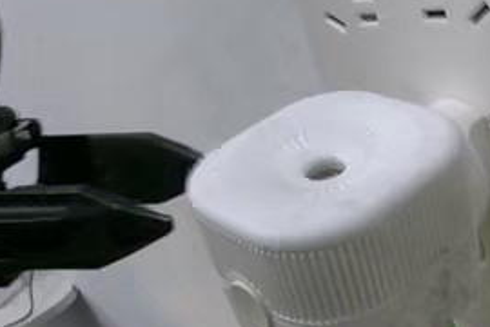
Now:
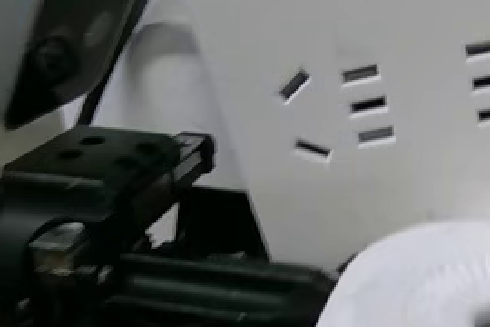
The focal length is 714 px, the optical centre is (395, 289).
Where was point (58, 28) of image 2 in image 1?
moved
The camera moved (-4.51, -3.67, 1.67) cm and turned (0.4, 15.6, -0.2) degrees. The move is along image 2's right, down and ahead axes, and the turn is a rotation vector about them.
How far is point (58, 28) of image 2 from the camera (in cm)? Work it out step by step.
Match in image 1: it moved, so can't triangulate
Depth by eye ~ 13.7 cm
